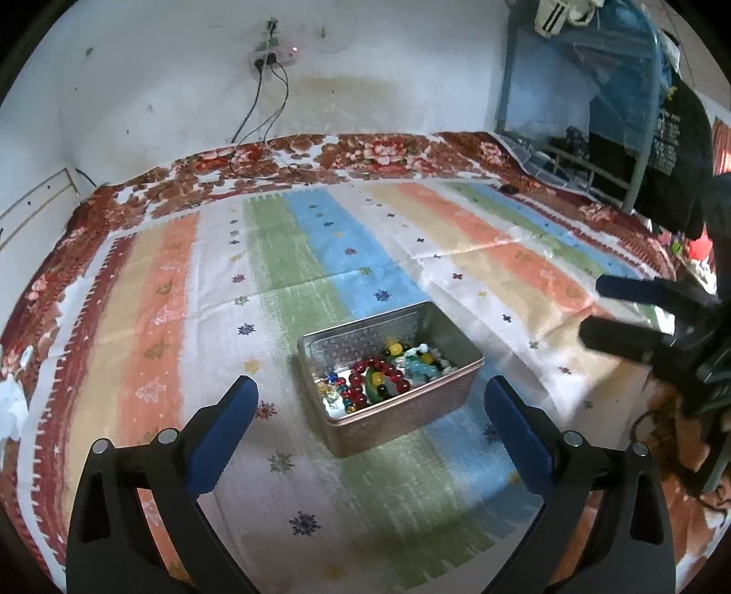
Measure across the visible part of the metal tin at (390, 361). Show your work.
Physical span ≈ 11.3 cm
Endpoints: (375, 315), (414, 429)
Span in the image = √((414 - 375)² + (429 - 315)²) = 120 px
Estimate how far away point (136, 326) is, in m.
0.306
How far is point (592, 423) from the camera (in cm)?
23.5
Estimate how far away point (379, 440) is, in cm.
22.2
